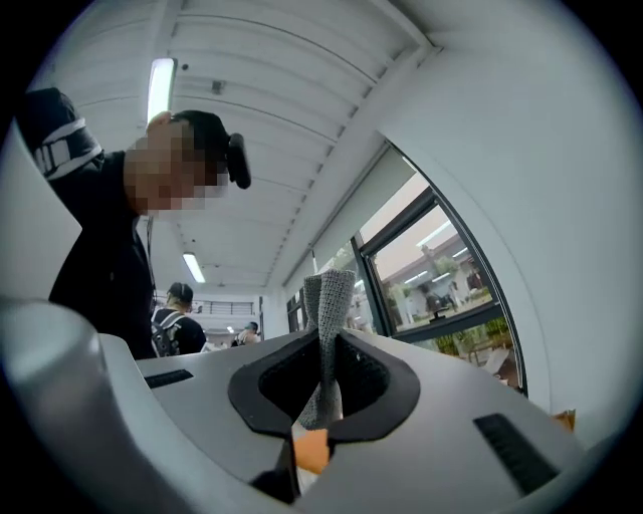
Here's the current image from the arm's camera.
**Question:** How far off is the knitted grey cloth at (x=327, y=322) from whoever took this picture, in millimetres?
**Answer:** 95 millimetres.

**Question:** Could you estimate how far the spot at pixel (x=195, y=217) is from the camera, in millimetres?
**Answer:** The depth is 1748 millimetres.

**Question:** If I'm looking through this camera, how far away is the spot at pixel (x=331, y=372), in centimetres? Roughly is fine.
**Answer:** About 9 centimetres.

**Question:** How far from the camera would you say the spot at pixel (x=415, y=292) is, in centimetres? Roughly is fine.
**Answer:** Looks like 100 centimetres.

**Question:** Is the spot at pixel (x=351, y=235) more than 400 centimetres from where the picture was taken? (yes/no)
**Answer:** No

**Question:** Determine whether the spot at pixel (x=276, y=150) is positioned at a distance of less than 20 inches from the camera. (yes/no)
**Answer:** No

